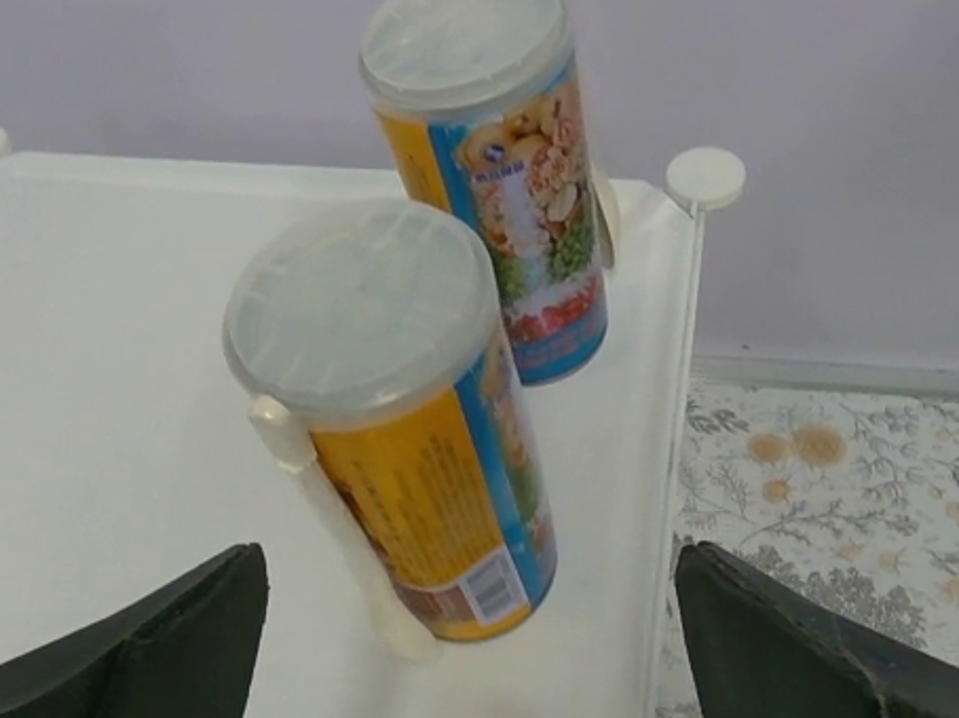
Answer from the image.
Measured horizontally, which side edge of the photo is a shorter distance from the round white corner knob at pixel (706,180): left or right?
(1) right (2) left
1

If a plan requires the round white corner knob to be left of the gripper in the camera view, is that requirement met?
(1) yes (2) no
2

